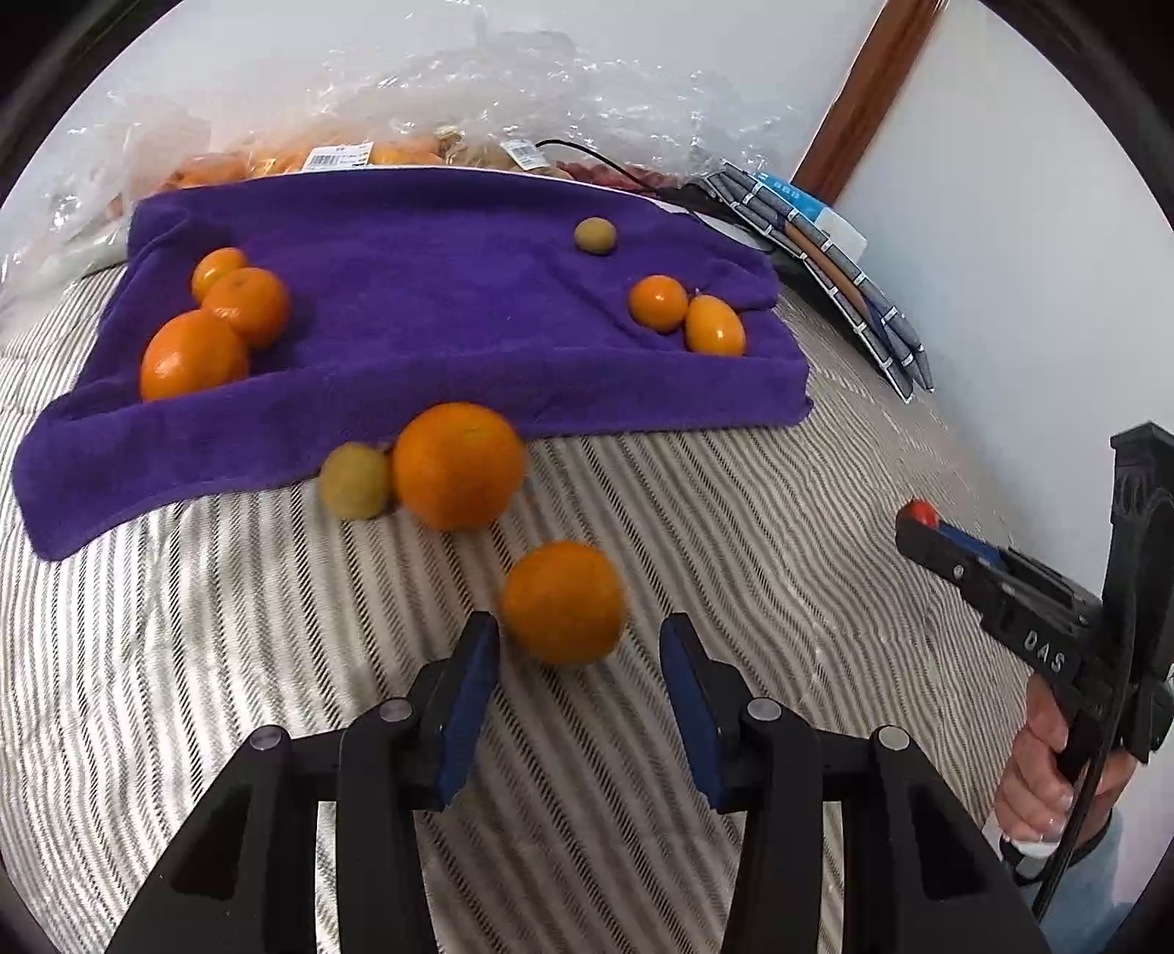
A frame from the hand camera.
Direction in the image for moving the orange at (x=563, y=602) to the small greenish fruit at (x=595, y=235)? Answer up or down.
up
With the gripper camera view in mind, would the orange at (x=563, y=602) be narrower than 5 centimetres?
Yes
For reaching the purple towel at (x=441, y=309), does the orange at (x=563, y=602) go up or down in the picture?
up
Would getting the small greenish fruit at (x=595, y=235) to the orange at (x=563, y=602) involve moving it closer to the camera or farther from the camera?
closer
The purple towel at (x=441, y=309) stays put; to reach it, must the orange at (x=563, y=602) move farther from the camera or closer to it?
farther
